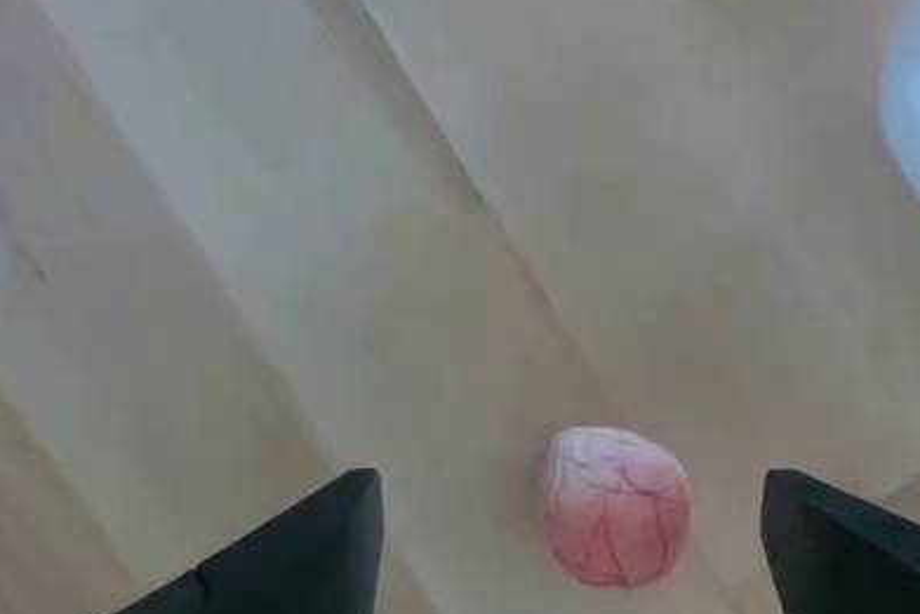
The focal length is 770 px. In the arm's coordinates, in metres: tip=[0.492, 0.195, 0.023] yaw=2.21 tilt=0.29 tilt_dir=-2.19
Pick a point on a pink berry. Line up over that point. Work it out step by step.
Pink berry: pixel (612, 511)
Where the gripper would land: (595, 498)
Gap right in the image: about 0.002 m
Gap up in the image: about -0.002 m
Image right, in the arm's axes = (cos(yaw), sin(yaw)) = (cos(2.21), sin(2.21)) = (-0.597, 0.803)
Image up, in the arm's axes = (-sin(yaw), cos(yaw)) = (-0.803, -0.597)
Move = gap right * image right + gap up * image up = 0.002 * (-0.597, 0.803) + (-0.002) * (-0.803, -0.597) = (0.000, 0.003) m
Target = tip + move = (0.492, 0.195) + (0.000, 0.003) = (0.492, 0.198) m
Distance to move = sqrt(0.000^2 + 0.003^2) = 0.003 m
Lined up before the move (within 0.02 m)? 0.003 < 0.02, so yes
